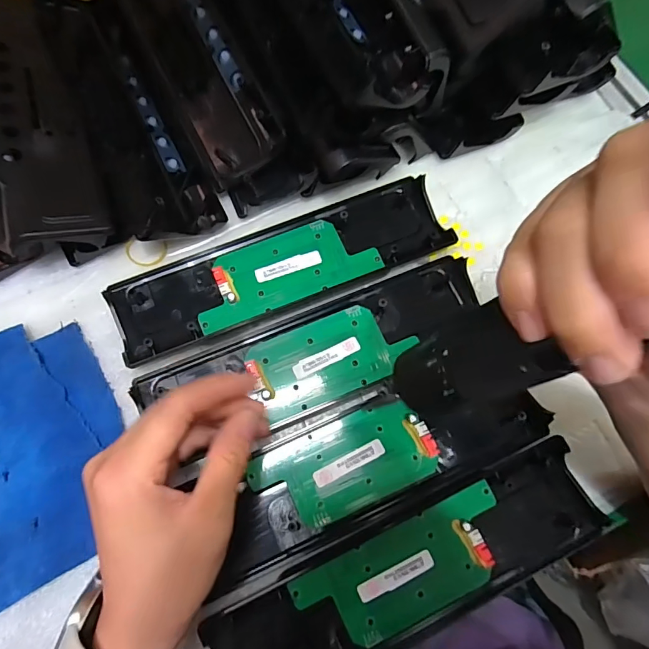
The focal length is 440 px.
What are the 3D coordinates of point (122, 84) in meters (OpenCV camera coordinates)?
(-0.166, -0.196, 0.348)

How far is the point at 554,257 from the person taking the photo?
127 mm

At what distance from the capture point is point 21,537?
24.9cm

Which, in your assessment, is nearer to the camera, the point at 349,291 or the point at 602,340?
the point at 602,340

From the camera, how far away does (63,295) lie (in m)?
0.30

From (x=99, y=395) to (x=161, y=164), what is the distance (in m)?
0.18

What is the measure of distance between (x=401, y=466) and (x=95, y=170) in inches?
11.61

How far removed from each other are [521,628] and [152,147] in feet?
1.61

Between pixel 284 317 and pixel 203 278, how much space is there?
0.217 ft

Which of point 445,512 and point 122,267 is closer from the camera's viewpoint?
point 445,512

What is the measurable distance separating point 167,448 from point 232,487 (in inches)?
1.51

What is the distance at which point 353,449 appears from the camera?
0.28 metres

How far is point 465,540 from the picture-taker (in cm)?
27.1

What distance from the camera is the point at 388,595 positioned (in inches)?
10.23

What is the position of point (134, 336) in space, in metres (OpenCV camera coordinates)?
(-0.134, 0.009, 0.293)

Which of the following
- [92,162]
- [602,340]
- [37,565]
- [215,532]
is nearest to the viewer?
[602,340]

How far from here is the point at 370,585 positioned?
0.26m

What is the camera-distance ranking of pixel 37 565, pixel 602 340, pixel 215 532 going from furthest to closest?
pixel 37 565, pixel 215 532, pixel 602 340

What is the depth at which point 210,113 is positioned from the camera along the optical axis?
338 millimetres

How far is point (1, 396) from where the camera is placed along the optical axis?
27.1 centimetres

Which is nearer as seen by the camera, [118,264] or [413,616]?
[413,616]

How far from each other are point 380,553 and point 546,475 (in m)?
0.12

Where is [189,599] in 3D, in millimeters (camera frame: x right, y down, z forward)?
(-59, 120, 180)
